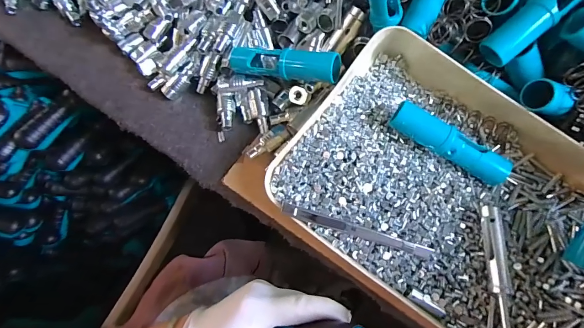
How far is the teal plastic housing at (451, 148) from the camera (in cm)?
33.3
